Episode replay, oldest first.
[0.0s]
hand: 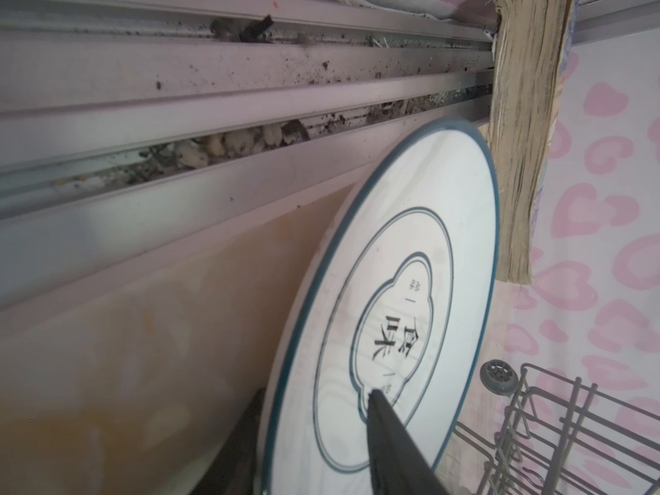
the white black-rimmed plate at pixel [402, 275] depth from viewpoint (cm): 14
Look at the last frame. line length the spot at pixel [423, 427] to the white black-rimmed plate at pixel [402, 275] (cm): 11
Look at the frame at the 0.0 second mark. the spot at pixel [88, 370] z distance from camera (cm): 6
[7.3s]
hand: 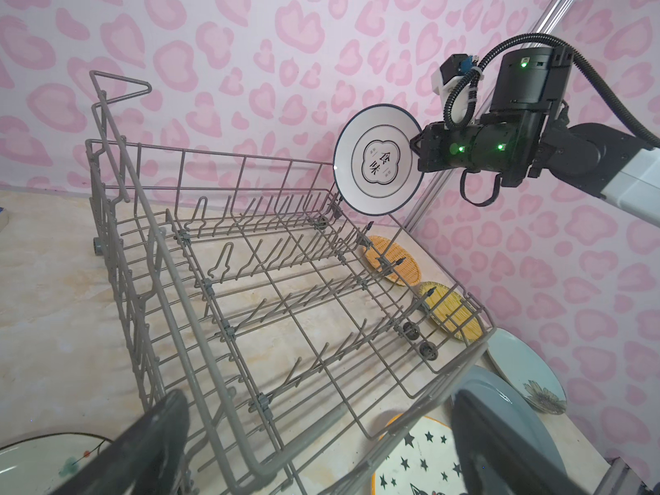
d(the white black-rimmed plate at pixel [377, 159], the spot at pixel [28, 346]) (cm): 59
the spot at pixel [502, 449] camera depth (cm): 7
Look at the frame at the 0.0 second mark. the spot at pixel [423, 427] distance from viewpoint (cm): 19
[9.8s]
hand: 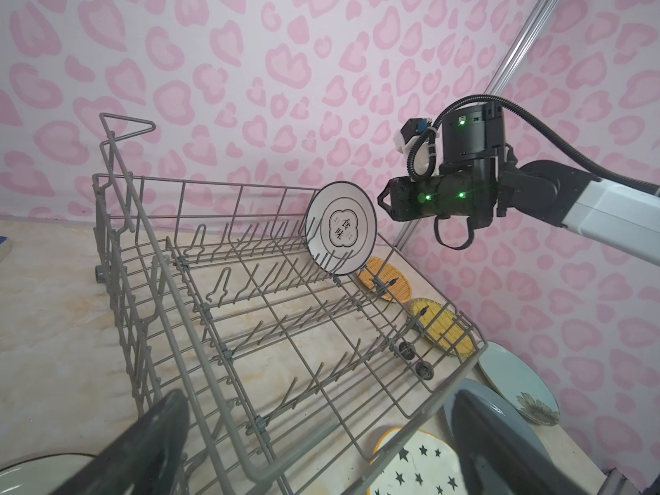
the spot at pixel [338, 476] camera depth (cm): 37
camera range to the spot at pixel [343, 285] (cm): 66
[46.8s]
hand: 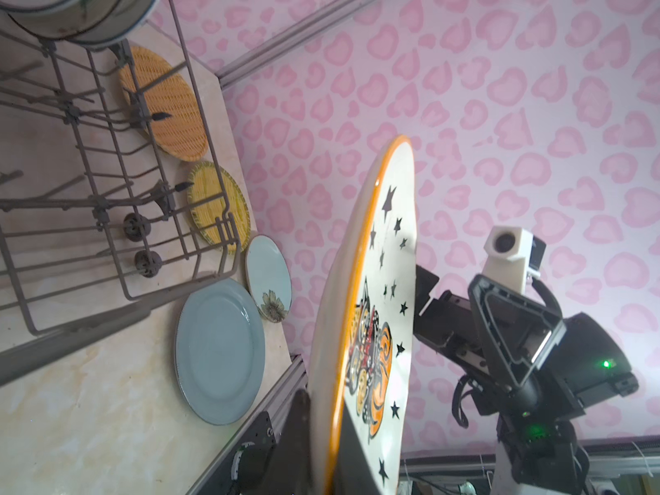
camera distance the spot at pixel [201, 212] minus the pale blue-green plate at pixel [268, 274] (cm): -17
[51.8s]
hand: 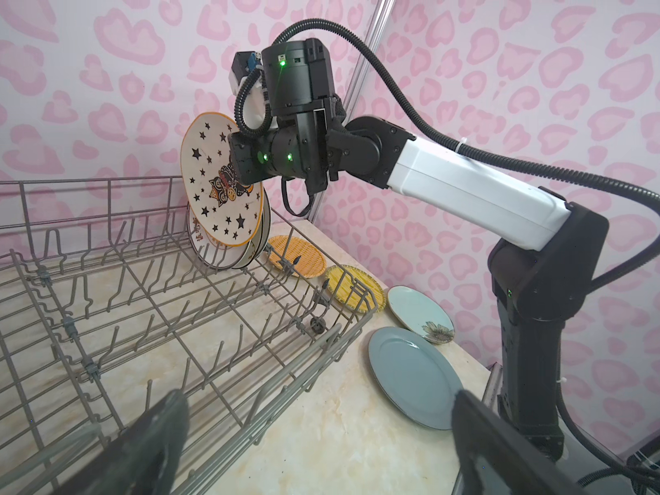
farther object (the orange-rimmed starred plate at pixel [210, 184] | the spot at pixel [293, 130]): orange-rimmed starred plate at pixel [210, 184]
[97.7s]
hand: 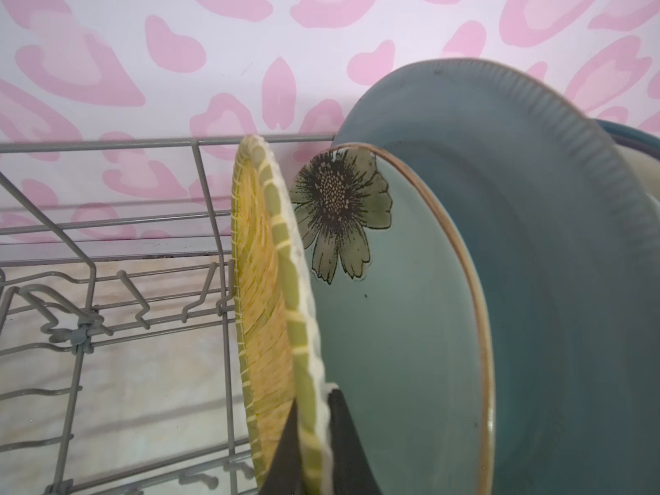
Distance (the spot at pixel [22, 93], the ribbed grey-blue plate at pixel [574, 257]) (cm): 32
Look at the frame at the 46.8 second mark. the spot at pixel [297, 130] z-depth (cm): 71
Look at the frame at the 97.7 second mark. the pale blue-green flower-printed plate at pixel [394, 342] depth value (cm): 12
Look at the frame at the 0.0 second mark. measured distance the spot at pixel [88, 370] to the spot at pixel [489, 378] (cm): 36
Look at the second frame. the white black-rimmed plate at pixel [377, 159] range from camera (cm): 57
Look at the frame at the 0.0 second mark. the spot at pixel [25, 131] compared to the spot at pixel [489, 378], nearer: spot at pixel [25, 131]
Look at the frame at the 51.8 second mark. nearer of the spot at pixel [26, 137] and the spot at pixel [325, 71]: spot at pixel [325, 71]
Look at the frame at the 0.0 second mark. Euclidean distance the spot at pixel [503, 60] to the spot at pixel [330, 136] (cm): 16
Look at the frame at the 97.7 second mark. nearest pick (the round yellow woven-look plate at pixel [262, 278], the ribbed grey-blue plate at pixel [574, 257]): ribbed grey-blue plate
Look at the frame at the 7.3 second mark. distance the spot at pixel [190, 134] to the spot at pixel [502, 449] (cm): 62
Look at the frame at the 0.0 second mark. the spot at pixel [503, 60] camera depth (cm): 20
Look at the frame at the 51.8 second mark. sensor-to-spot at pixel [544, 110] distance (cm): 64
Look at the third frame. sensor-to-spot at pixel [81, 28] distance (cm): 39
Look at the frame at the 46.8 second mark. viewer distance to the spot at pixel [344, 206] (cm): 70
